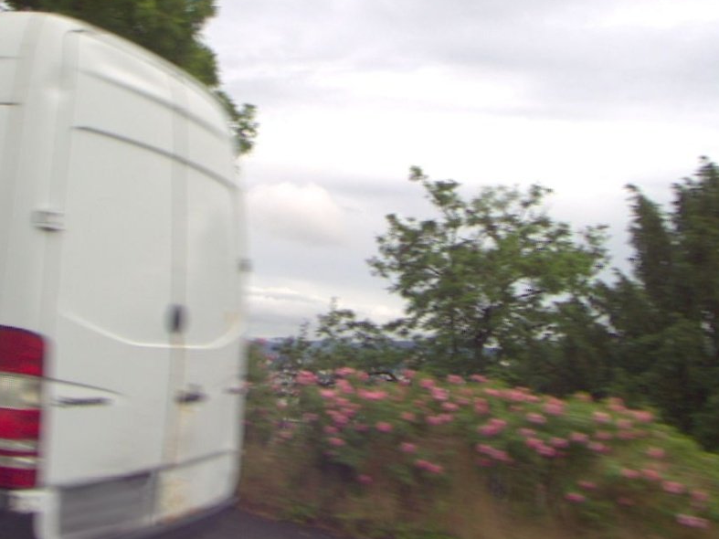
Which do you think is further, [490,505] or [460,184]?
[460,184]

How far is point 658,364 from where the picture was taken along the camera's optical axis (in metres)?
12.3

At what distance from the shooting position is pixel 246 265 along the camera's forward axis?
4.88 metres

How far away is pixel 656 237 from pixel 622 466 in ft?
26.4

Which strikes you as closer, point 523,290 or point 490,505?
point 490,505

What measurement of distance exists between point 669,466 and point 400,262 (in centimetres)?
2131

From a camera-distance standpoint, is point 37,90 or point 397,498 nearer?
point 37,90

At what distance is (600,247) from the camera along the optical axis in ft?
78.1

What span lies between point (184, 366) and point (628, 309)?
10480mm

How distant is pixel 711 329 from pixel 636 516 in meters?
9.68

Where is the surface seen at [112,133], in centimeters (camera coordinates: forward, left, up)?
(365, 101, 53)

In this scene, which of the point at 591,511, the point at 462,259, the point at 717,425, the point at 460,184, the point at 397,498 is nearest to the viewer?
the point at 591,511

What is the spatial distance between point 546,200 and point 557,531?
63.6 feet

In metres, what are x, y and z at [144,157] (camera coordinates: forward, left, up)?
(3.88, 0.93, 0.46)

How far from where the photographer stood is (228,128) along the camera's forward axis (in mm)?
4790

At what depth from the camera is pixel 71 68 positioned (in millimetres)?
3502

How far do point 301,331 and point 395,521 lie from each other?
802 inches

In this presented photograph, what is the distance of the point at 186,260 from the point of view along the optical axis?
415cm

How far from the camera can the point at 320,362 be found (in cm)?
2583

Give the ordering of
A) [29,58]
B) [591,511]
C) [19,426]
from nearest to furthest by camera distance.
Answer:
[19,426] < [29,58] < [591,511]

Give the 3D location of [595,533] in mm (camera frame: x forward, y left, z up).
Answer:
(6106, -1583, -1721)

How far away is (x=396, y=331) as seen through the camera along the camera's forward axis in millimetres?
23853

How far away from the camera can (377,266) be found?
2812cm
